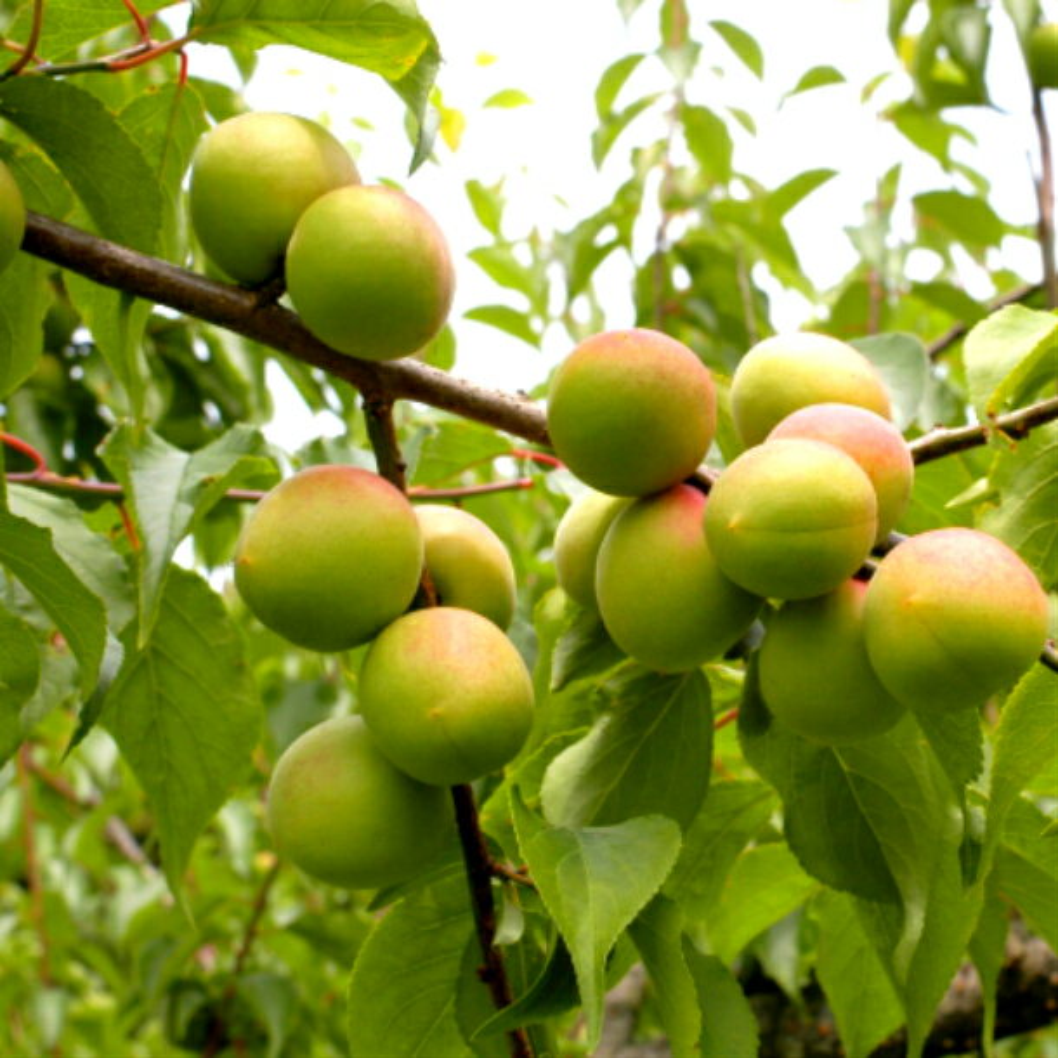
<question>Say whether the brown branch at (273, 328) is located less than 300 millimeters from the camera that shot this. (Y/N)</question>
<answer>N.</answer>
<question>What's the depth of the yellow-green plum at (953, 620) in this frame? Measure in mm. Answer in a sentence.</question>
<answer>It's about 397 millimeters away.</answer>
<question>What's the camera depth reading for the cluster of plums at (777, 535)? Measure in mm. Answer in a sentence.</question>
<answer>I'd say 409 millimeters.</answer>
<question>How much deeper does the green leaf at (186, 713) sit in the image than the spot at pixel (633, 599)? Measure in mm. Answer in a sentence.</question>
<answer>Depth difference is 88 millimeters.</answer>
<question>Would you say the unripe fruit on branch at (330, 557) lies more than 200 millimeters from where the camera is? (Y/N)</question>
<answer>Y.</answer>
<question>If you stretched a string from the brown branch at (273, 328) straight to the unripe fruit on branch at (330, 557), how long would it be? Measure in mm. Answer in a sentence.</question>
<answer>That's roughly 57 millimeters.</answer>
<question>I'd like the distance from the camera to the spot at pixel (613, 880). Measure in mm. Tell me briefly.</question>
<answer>About 409 millimeters from the camera.</answer>
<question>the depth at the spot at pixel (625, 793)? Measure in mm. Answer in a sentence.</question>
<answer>It's about 487 millimeters away.</answer>
